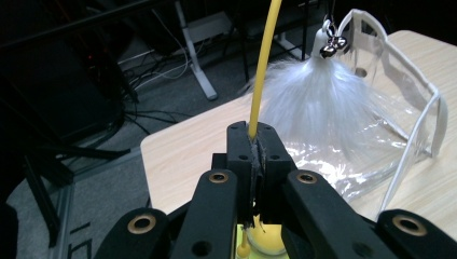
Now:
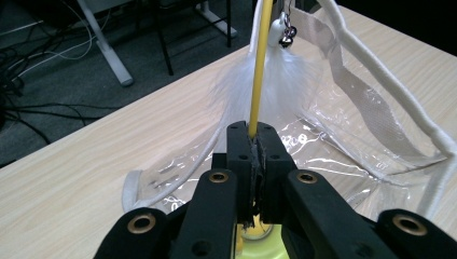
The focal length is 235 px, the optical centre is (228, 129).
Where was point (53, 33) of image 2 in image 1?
[159, 59]
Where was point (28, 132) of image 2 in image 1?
[138, 130]
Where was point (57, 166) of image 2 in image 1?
[196, 130]
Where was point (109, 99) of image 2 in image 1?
[197, 110]
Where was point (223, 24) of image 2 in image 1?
[298, 51]
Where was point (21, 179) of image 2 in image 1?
[176, 135]
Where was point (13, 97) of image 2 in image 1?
[130, 104]
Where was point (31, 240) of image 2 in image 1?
[186, 165]
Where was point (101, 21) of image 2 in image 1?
[196, 48]
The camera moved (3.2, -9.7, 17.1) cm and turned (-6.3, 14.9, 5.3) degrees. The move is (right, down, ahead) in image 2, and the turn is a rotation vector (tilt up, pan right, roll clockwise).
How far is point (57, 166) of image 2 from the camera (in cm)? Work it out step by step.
Match in image 1: (196, 130)
Lens distortion: small
Corrected for the turn = (196, 130) rotated by (6.3, -14.9, -5.3) degrees = (129, 109)
Shift in x = 129 - 57 = 72 px
Pixels from centre = 129 - 228 = -99 px
Depth = (focal length * move right - pixels from centre * move ahead) / shift = (235 * 3.2 - (-99) * 17.1) / 72 = (752 - (-1692.9)) / 72 = 2444.9 / 72 = 34.0 cm
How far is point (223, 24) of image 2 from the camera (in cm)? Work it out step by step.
Match in image 1: (298, 51)
Lens distortion: small
Corrected for the turn = (298, 51) rotated by (6.3, -14.9, -5.3) degrees = (228, 21)
Shift in x = 228 - 223 = 5 px, too small to triangulate
Depth ~ 163.0 cm
